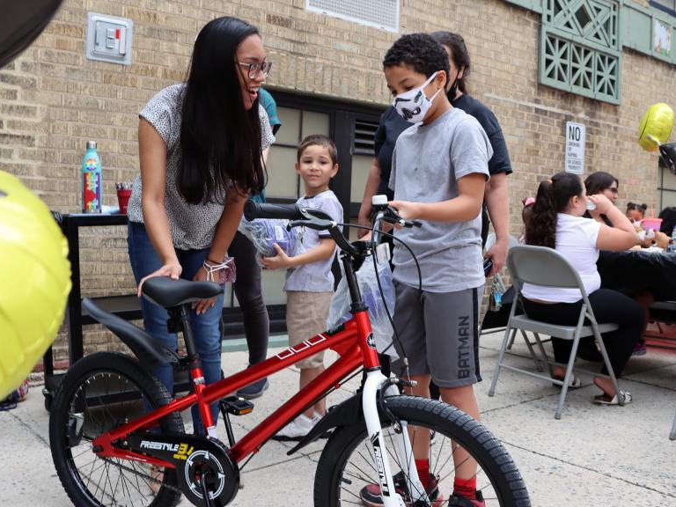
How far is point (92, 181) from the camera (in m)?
3.537
